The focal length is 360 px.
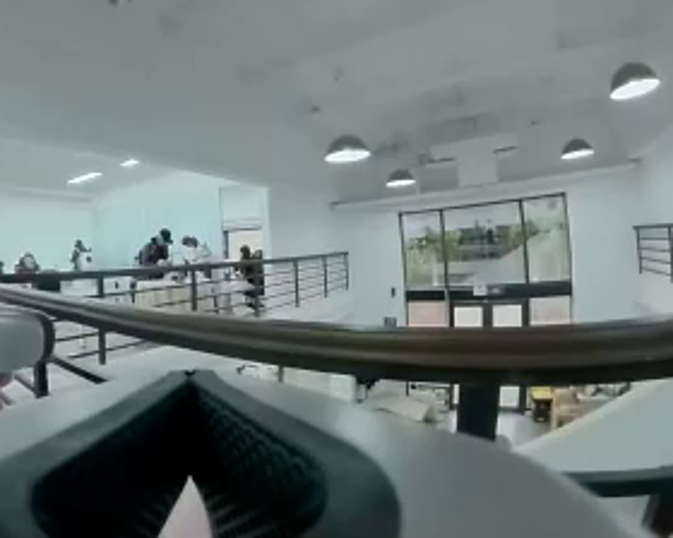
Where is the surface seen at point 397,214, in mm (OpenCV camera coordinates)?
(1303, -1105, 7878)

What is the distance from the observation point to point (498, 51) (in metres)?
4.447

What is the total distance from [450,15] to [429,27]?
0.978 feet

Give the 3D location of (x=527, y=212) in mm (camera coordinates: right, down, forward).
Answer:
(3821, -978, 7318)

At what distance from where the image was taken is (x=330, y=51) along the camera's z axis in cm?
416.2

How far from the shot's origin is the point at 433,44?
165.98 inches

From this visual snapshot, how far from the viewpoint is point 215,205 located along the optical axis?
5.918 metres

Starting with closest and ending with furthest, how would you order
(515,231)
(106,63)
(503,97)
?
(106,63), (503,97), (515,231)

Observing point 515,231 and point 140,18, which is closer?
point 140,18

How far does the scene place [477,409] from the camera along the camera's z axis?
1.856 ft

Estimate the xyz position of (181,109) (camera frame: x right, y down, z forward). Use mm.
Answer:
(-1723, -1863, 3636)

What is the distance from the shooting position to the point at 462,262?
7.961m

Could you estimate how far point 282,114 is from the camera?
18.037 ft

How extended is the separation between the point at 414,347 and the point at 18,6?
356.8 centimetres

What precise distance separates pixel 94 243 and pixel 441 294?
717.8 cm

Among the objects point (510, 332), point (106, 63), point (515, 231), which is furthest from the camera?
point (515, 231)

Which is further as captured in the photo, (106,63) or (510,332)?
(106,63)

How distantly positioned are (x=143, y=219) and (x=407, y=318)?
578.2cm

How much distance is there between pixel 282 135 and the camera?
5.638 meters

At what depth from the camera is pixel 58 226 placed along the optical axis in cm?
540.5

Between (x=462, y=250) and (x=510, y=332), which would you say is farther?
(x=462, y=250)

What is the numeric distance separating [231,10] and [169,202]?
3792 millimetres

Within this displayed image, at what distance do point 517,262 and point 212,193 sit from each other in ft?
20.056
